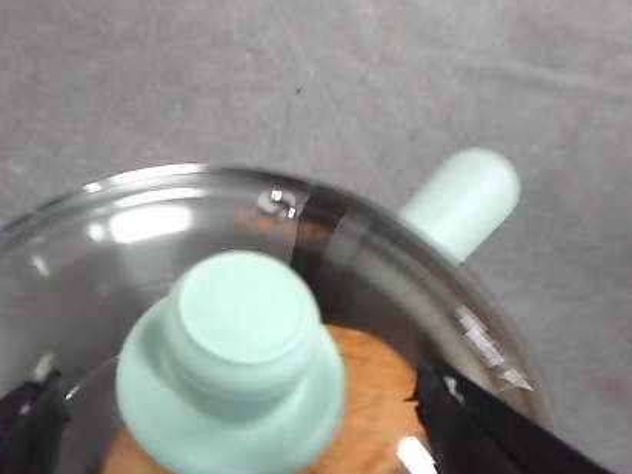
How far forward is the lid at (65, 280), measured from the fingertips along where the gripper points? Give it in centimetres. Number only.
8.0
To get my fingers lined up with the lid at (65, 280), which way and how far do I move sideways? Give it in centimetres.
left by 5.4
